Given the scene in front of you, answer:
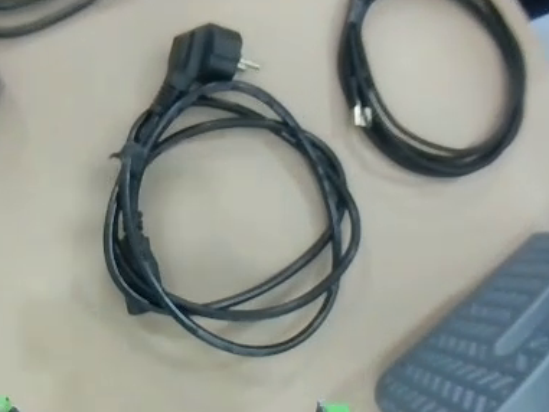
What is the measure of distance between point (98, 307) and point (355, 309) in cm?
16.8

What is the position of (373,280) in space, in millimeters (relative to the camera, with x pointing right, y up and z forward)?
(68, -49, 352)

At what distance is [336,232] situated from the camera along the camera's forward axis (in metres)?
0.335

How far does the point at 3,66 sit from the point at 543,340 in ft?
1.177

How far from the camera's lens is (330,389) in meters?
0.339

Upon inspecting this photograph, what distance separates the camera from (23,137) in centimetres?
29.6

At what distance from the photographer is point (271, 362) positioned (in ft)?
1.081

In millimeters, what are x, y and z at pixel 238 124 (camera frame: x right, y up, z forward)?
(-21, 50, 319)

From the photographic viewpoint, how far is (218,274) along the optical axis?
12.74 inches

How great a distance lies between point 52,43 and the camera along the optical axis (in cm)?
30.4

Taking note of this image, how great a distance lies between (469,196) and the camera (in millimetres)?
377

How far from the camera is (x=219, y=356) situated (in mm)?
321

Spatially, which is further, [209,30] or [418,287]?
[418,287]

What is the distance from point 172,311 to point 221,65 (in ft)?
0.473

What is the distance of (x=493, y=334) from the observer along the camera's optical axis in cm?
30.1

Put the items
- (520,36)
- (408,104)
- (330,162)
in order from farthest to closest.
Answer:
(520,36) → (408,104) → (330,162)

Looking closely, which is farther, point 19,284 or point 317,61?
point 317,61

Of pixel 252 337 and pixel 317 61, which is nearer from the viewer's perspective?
pixel 252 337

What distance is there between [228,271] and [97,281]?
0.082 meters

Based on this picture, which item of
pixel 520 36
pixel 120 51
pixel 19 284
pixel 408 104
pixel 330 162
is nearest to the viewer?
pixel 19 284

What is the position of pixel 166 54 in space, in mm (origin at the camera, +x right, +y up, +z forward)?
(-67, 99, 323)

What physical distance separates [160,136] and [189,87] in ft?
0.111

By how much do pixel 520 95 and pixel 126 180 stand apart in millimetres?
309
